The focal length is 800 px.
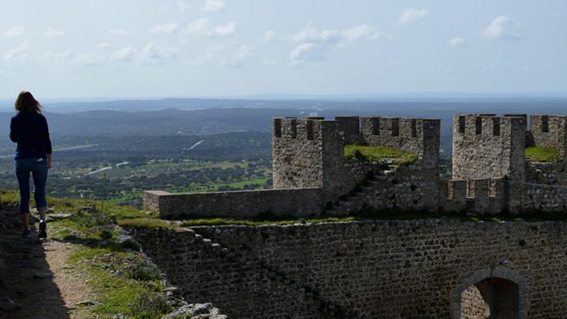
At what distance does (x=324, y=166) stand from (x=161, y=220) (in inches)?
153

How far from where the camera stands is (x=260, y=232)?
15.9 m

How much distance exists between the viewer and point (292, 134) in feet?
59.6

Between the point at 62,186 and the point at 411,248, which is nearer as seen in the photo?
the point at 411,248

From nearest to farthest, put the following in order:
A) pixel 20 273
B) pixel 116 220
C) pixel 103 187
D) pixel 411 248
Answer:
pixel 20 273, pixel 116 220, pixel 411 248, pixel 103 187

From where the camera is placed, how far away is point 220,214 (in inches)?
648

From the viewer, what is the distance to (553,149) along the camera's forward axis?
67.8ft

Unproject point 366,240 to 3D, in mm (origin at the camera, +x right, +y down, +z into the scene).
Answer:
(1767, 1732, 16871)

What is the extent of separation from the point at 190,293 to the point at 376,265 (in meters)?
4.22

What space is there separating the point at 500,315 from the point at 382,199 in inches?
179

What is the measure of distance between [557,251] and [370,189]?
507 centimetres

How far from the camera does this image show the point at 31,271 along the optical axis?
977 centimetres

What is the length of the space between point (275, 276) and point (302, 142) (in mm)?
3444

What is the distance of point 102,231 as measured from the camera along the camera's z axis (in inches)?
488

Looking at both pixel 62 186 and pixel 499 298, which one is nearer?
pixel 499 298

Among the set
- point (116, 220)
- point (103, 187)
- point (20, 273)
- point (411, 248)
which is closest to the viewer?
point (20, 273)

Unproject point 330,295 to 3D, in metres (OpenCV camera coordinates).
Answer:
(0.98, 2.85, 16.64)

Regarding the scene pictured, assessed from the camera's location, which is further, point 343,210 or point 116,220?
point 343,210

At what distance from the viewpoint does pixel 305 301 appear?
16300 millimetres

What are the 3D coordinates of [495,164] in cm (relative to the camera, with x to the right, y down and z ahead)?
(528, 12, 1950)

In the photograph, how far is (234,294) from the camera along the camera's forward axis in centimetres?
1560

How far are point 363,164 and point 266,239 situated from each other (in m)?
3.30

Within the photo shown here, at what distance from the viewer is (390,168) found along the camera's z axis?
18.0m
